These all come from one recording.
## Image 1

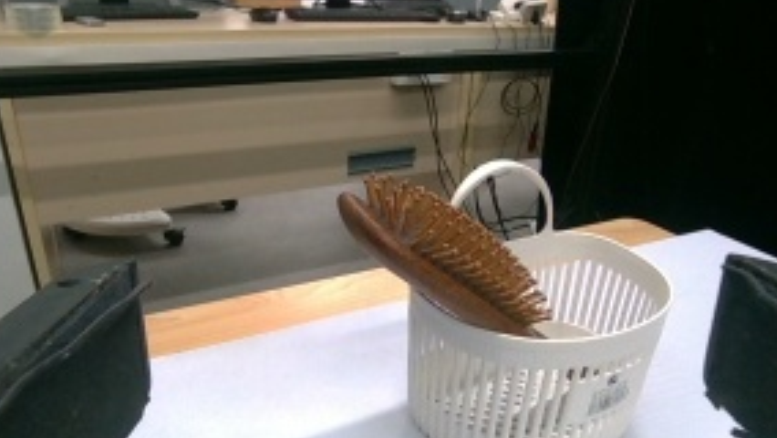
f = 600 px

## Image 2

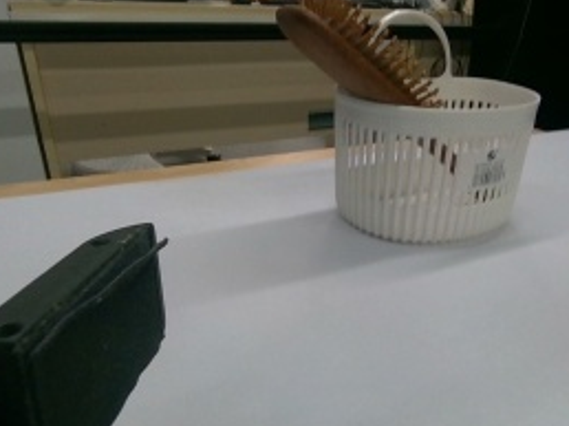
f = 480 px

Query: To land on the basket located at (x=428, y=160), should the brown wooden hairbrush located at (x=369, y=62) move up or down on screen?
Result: down
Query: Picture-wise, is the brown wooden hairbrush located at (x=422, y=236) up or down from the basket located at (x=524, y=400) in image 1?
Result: up
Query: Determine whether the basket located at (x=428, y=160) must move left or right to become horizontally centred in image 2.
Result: left
